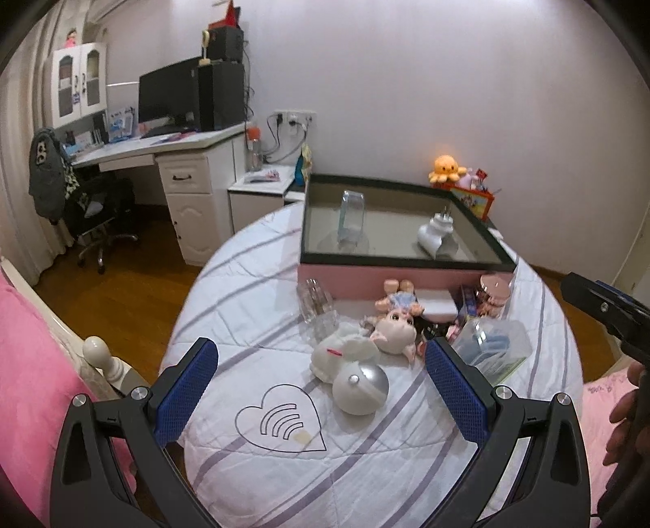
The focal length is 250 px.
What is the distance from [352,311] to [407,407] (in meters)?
0.12

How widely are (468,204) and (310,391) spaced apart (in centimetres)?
135.1

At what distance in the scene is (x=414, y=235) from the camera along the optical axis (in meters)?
0.39

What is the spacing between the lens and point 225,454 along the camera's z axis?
0.14m

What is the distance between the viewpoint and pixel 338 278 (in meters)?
0.26

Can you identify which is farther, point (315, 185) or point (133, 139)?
point (133, 139)

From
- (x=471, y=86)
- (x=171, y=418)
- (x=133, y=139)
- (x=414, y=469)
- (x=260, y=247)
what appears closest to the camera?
(x=171, y=418)

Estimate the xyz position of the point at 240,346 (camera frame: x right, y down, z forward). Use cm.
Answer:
(-7.2, 7.3, 21.5)

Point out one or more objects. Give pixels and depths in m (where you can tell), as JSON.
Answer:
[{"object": "white plush toy", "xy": [345, 353], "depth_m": 0.179}, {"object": "silver dome", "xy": [360, 388], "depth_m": 0.157}, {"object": "glass jar", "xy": [314, 302]}, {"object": "doll", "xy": [400, 296], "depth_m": 0.238}]

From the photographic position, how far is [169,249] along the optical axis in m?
1.45

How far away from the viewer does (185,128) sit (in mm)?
1091

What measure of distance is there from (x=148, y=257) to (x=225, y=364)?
1.57m

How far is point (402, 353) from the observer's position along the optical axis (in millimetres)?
221

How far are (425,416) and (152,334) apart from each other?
1208 mm

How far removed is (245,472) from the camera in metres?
0.13

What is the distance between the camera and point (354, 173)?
1.40 meters

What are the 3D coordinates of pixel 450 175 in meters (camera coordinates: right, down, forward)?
(0.679, -0.475, 1.106)

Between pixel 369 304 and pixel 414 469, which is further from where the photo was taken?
pixel 369 304
